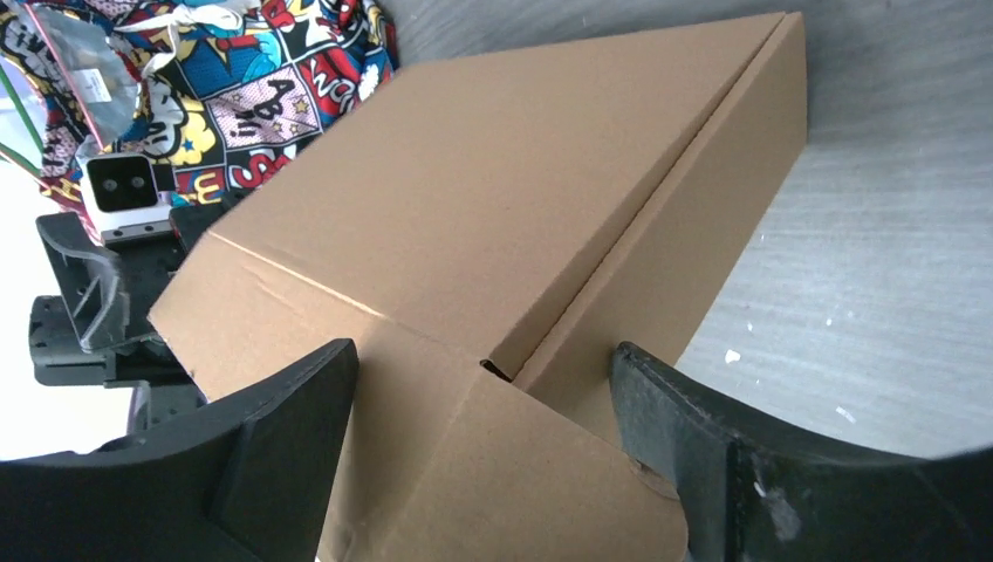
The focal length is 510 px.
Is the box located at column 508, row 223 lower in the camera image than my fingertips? No.
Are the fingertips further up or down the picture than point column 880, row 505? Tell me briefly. In the picture, the fingertips appear further up.
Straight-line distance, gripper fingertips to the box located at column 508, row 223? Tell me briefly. That's about 4.0 cm.
